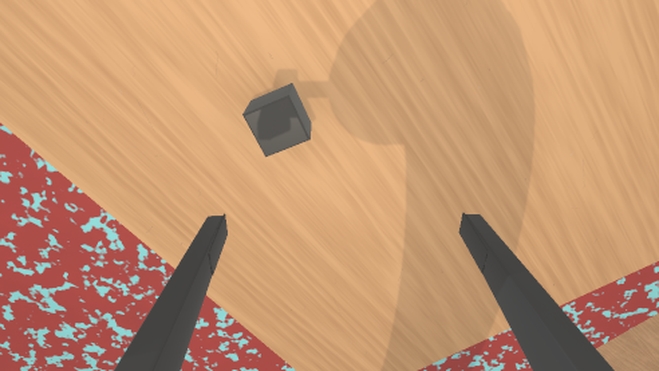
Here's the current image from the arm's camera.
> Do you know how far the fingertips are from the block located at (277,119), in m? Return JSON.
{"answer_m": 0.087}
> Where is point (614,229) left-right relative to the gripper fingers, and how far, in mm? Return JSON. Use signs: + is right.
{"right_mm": 218}
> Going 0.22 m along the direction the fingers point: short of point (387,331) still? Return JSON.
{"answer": false}
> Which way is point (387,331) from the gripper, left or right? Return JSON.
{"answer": "right"}
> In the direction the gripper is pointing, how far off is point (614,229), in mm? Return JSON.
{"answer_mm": 107}
